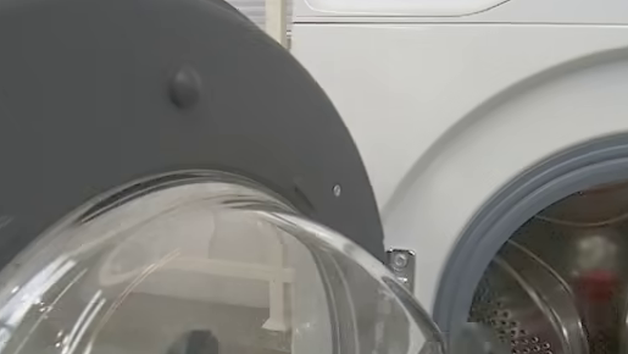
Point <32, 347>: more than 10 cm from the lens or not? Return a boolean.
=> True
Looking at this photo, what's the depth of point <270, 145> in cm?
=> Point <270, 145> sits about 32.5 cm away.
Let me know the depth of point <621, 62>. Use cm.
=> 44.5 cm.
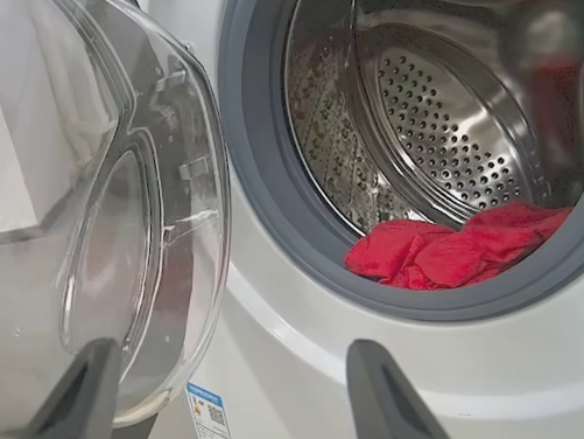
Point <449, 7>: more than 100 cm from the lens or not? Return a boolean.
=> False
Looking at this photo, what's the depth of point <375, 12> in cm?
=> Point <375, 12> sits about 83.5 cm away.
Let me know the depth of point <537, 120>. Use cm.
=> 74.9 cm.
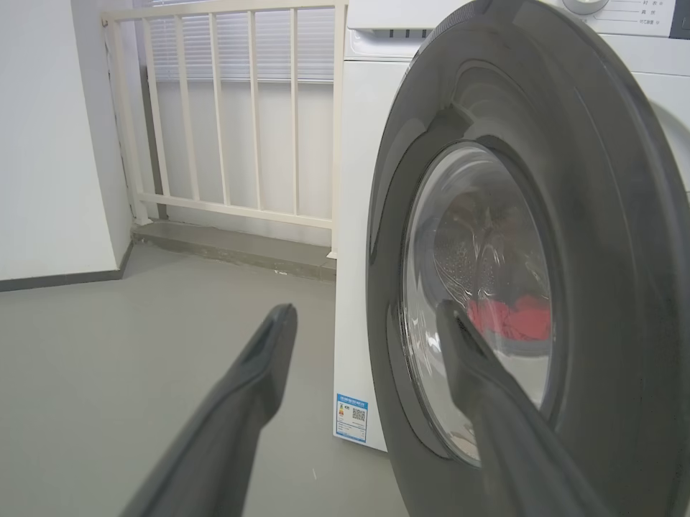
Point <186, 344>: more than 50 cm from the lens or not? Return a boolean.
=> True
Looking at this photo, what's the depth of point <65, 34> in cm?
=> Point <65, 34> sits about 128.1 cm away.
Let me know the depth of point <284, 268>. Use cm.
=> 167.3 cm.
